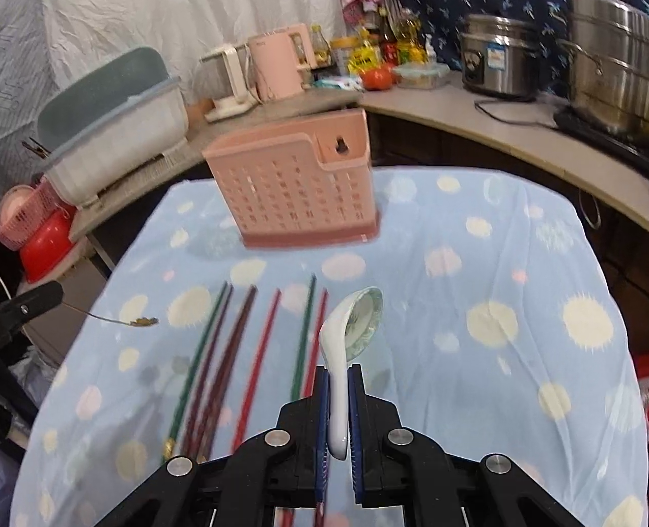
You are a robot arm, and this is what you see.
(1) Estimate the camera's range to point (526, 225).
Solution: 33.7cm
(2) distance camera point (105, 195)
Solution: 62.9cm
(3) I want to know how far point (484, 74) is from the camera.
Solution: 69.0cm
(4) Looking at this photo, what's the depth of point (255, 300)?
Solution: 34.8cm
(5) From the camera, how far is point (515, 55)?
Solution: 59.8cm
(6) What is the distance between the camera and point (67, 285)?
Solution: 60.1cm
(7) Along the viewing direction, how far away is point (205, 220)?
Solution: 50.2cm
